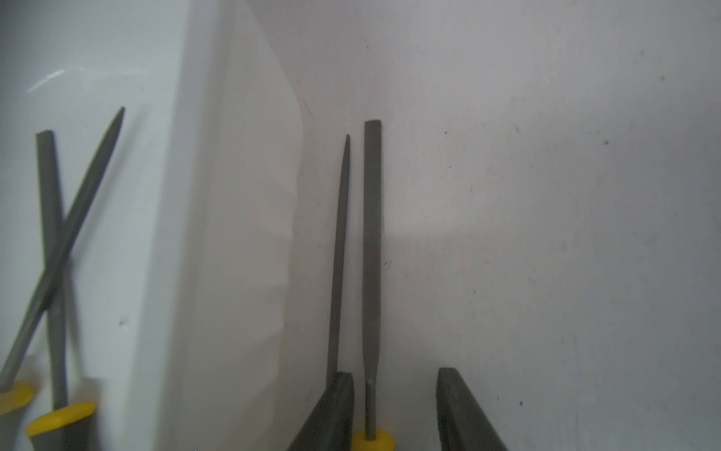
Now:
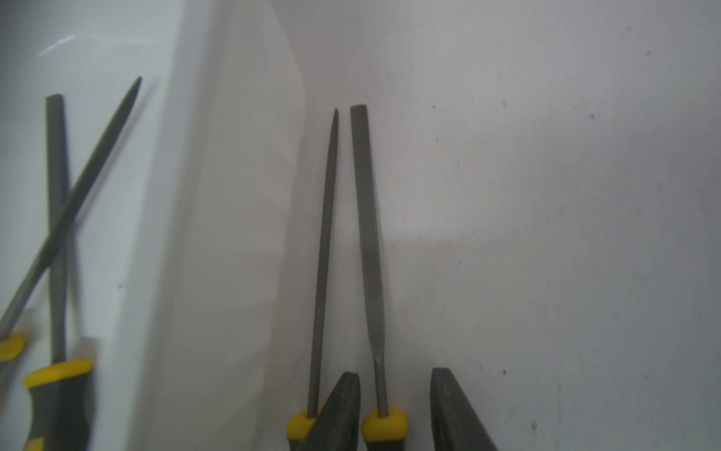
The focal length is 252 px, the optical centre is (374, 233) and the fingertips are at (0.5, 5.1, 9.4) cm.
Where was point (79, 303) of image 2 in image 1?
[79, 343]
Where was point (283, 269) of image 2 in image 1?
[292, 294]
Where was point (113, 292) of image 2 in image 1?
[115, 330]
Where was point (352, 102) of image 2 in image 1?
[365, 118]
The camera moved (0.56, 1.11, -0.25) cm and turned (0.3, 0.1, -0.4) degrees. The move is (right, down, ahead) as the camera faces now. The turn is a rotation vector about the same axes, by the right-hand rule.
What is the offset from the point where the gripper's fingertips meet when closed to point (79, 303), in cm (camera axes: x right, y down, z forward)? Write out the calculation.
Match in image 1: (79, 343)
Lens distortion: small, but non-square pixels can throw off triangulation
Depth by eye: about 11.1 cm
Right of the camera: about -13.1 cm
Down from the camera: about 2.9 cm
Offset = (right, down, depth) - fingertips = (-13.1, 2.9, 11.1) - (0.5, 5.1, 9.4) = (-13.6, -2.2, 1.7) cm
Is that point where the fingertips would close? no
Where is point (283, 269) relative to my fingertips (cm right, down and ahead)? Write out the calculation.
Match in image 1: (292, 294)
Lens distortion: small
With the camera's turn undone = (292, 294) rotated by (-0.3, -0.1, 0.4) degrees = (291, 295)
Disparity in y = 295 - 269 = 26 px
Pixels from centre = 295 - 233 = 62 px
Depth = (focal length * move down - pixels from centre * move ahead) / disparity = (252 * 1.11 - 62 * (-0.25)) / 26 = (279.72 - (-15.5)) / 26 = 295.22 / 26 = 11.4 cm
Right of the camera = (x - centre x) * depth / focal length = (283 - 374) * 11.4 / 252 = -4.1 cm
Down from the camera = (y - centre y) * depth / focal length = (269 - 233) * 11.4 / 252 = 1.6 cm
Offset = (right, down, depth) - fingertips = (-4.1, 1.6, 11.4) - (0.5, 5.1, 9.4) = (-4.6, -3.5, 2.0) cm
Is that point where the fingertips would close? no
